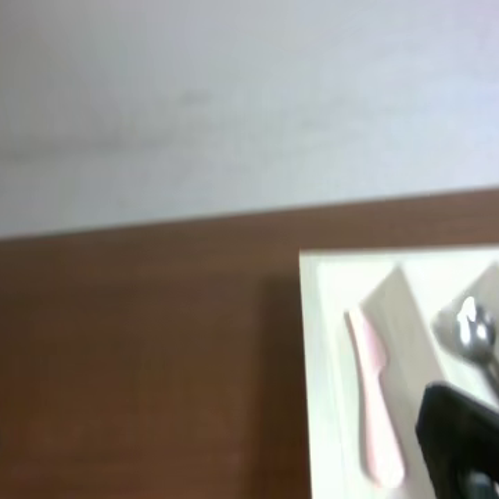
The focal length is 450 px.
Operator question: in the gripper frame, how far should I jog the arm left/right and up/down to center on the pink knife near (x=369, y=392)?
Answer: 124 mm to the right, then 178 mm down.
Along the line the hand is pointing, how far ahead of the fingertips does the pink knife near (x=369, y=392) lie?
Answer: Roughly 192 mm.
